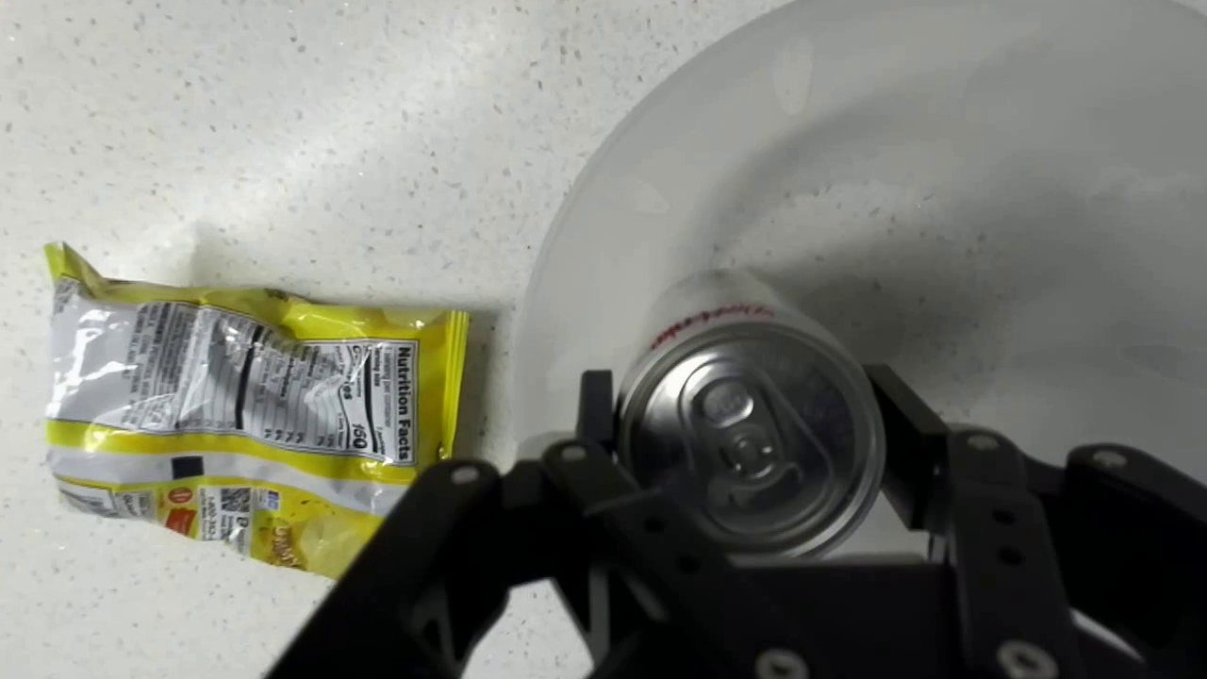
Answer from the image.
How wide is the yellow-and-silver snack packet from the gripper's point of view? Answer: About 0.095 m
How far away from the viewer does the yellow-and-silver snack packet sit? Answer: About 0.236 m
